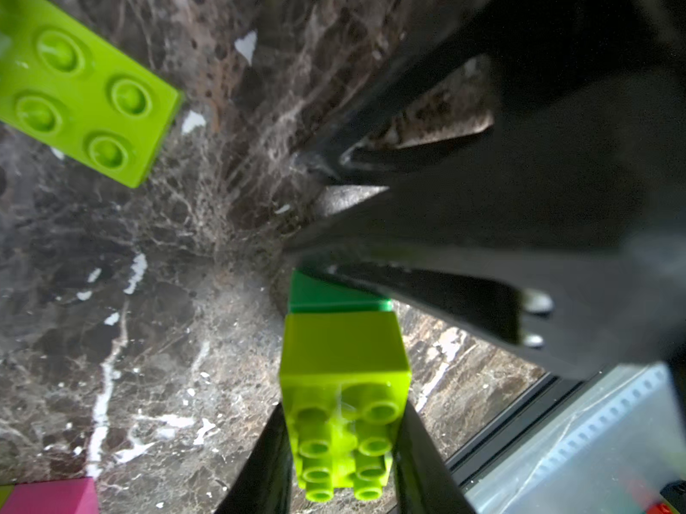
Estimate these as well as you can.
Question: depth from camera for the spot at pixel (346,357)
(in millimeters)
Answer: 73 mm.

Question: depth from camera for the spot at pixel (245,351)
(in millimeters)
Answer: 138 mm.

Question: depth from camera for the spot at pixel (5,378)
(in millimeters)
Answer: 114 mm.

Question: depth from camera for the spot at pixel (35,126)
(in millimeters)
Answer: 73 mm.

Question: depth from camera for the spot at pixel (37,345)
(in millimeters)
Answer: 111 mm.

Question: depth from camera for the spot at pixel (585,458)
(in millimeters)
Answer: 290 mm.

